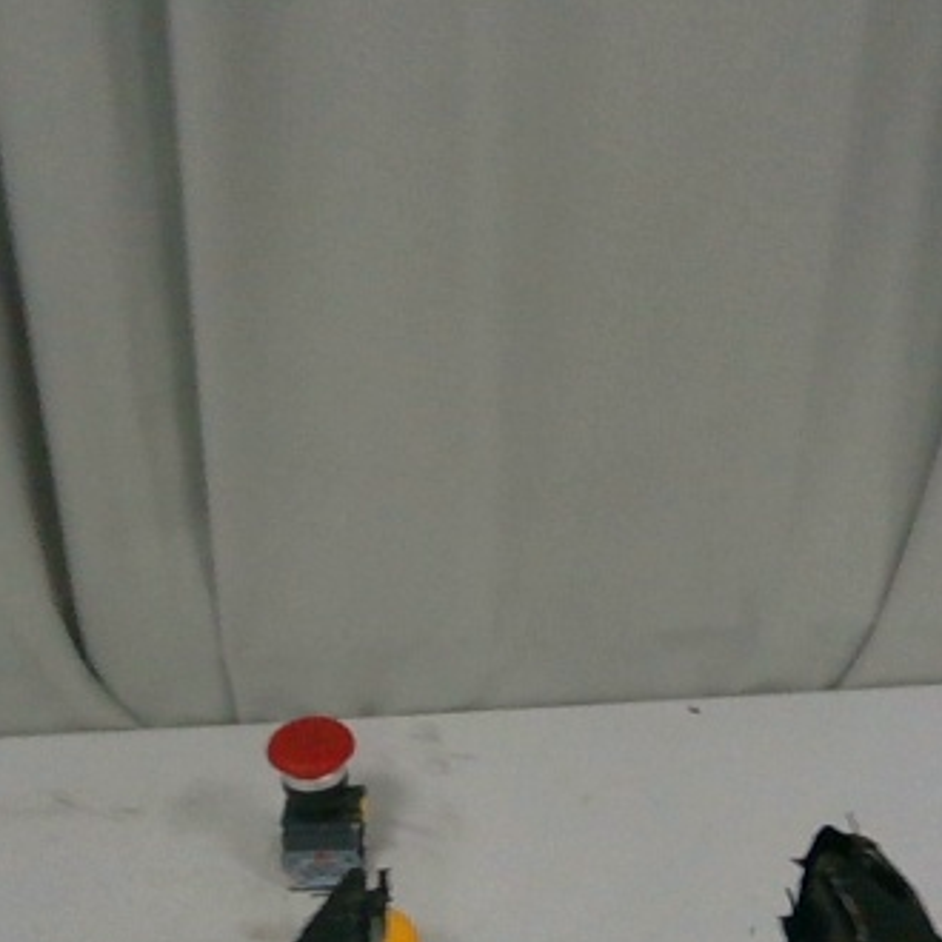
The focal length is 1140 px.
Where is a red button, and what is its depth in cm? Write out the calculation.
Position in the image: (309, 749)
Edges: (269, 747), (352, 747)
Size in pixels = 352 − 269 = 83 px
Real size ≈ 3.5 cm
Depth = focal length × real size / size in pixels = 1140 × 3.5 / 83 = 48.1 cm
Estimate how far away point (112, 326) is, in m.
0.465
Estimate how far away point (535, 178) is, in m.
0.441
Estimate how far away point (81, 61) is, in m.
0.405
